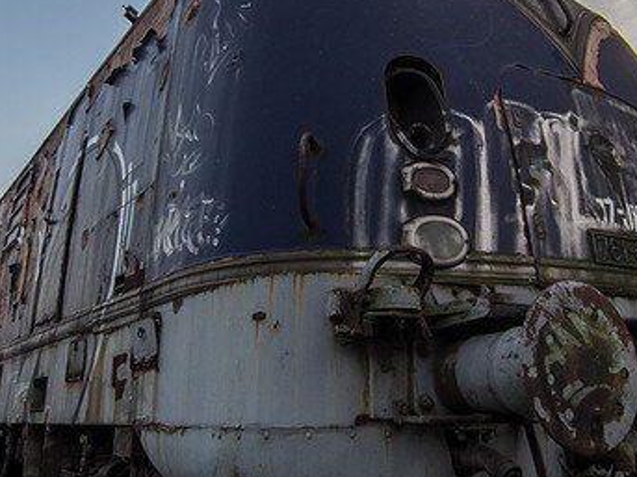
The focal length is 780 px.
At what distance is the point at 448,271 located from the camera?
291cm

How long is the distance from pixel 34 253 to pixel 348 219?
4.37 m

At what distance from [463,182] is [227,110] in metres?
1.03

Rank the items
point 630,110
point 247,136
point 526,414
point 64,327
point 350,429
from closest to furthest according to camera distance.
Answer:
point 526,414, point 350,429, point 247,136, point 630,110, point 64,327

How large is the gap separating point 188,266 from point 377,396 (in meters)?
1.01

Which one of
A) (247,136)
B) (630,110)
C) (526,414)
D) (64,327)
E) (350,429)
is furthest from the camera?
(64,327)

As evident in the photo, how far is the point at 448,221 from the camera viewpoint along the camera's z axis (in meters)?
2.97

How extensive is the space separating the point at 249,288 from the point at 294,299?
198 millimetres

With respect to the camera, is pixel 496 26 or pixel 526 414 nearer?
pixel 526 414

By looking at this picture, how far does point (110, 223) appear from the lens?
4.60 m

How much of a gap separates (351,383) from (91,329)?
6.98ft

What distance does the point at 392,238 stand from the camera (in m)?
2.90

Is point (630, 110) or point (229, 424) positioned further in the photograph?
point (630, 110)

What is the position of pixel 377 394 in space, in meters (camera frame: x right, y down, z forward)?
(0.20, 0.52, 2.67)

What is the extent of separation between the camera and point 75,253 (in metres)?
5.28

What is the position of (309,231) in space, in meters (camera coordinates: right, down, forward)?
(-0.03, -0.03, 2.87)

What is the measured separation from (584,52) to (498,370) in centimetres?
229

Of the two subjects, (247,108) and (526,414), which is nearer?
(526,414)

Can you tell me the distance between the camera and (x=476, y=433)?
8.88ft

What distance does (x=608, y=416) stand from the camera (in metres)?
2.26

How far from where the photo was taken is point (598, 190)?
3436mm

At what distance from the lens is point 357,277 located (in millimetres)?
2780

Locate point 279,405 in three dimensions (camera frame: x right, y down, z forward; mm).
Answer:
(-130, 562, 2702)
